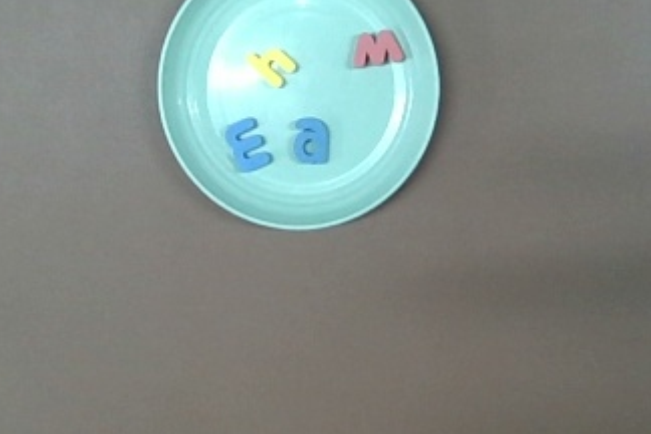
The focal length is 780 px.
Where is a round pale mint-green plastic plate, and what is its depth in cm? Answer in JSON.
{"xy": [302, 1], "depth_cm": 55.9}
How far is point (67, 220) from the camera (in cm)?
59.6
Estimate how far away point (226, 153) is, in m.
0.578
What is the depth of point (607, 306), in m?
0.592
